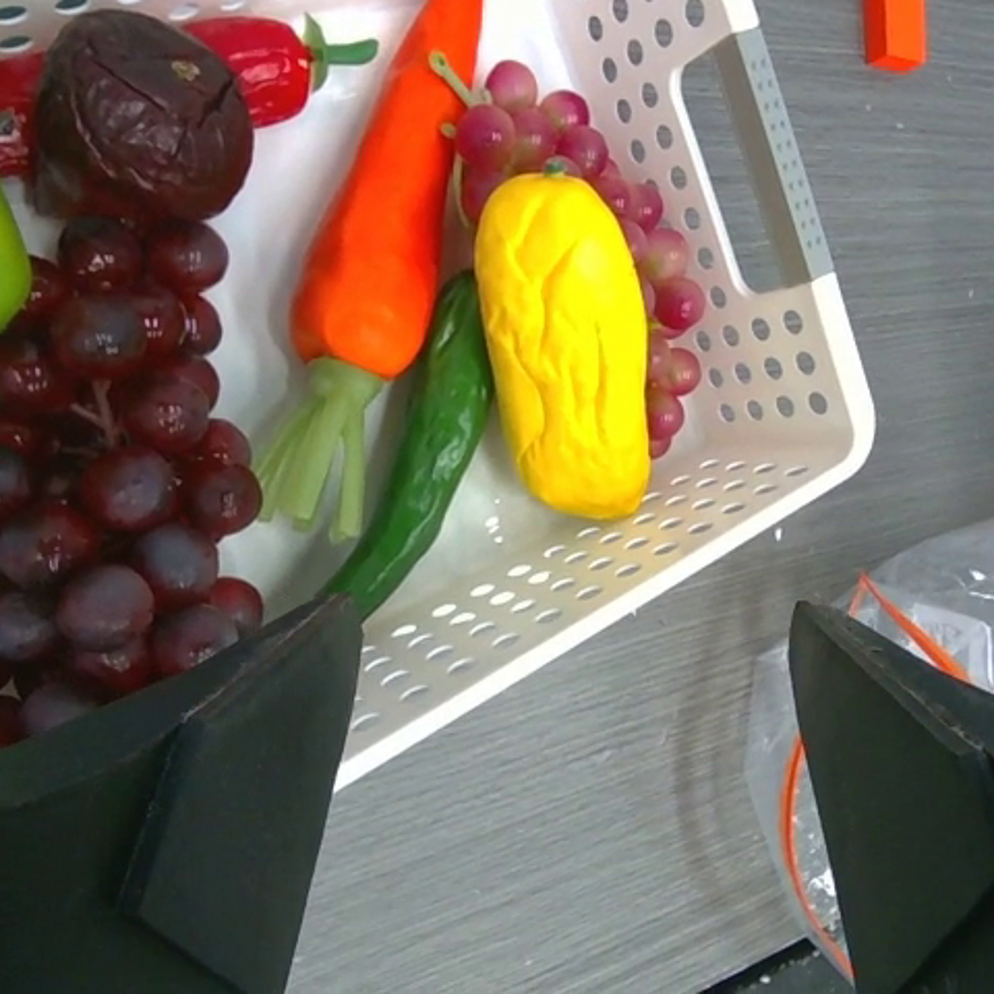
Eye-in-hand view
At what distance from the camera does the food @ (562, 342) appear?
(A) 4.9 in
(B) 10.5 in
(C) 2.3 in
B
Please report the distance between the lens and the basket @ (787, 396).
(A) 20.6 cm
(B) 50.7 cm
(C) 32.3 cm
C
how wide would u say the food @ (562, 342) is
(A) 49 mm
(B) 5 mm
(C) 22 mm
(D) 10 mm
A
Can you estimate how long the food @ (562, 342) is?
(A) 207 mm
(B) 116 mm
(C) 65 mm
B
